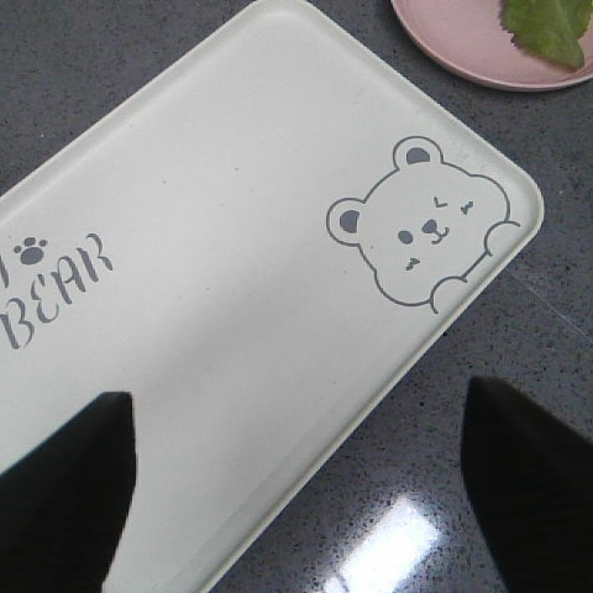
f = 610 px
Input: If the image were rotated 180 degrees, which side would the leaf be on, left or right?
Output: left
Input: To make the centring error on the leaf worse, should the camera be rotated left or right?
Output: left
